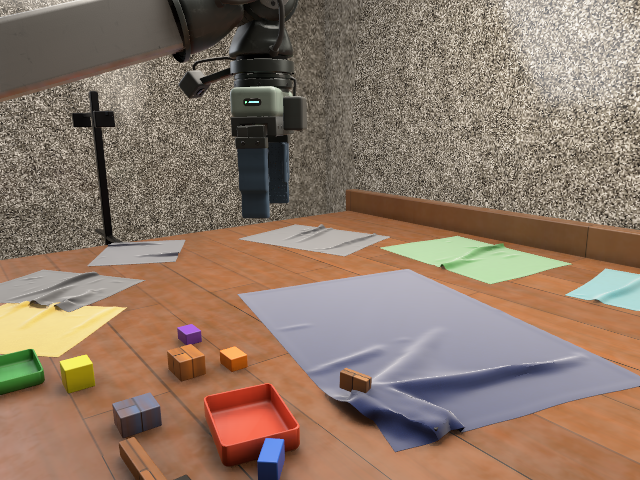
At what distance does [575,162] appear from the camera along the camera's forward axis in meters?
2.223

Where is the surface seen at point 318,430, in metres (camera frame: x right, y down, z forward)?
(-0.002, 0.281, 0.762)

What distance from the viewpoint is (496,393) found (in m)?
0.857

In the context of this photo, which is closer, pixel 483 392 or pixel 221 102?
pixel 483 392

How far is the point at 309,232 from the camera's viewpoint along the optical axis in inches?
83.20

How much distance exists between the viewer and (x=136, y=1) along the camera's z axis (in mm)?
467

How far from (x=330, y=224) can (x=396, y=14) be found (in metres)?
1.412

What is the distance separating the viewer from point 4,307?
4.245ft

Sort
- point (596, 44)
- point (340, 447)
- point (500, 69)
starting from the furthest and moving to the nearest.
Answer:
1. point (500, 69)
2. point (596, 44)
3. point (340, 447)

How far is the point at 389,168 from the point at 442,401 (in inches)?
95.20

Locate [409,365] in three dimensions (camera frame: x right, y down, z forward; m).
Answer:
(0.161, 0.226, 0.928)

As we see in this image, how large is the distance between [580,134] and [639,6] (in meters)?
0.506

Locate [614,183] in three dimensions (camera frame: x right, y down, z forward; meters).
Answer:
(1.202, -0.231, 2.107)

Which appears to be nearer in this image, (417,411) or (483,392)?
(417,411)

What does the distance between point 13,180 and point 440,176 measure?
217.9 cm

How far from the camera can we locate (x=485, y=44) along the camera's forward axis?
2.491 m

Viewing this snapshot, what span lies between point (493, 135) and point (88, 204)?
2116mm

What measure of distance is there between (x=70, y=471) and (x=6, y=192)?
225.2 centimetres

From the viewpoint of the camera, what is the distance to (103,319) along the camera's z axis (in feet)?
3.955

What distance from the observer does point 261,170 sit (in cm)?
52.8

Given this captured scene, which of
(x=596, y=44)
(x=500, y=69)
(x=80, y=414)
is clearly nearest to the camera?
(x=80, y=414)

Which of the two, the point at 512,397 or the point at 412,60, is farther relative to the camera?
the point at 412,60

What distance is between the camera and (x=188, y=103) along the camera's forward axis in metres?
2.972
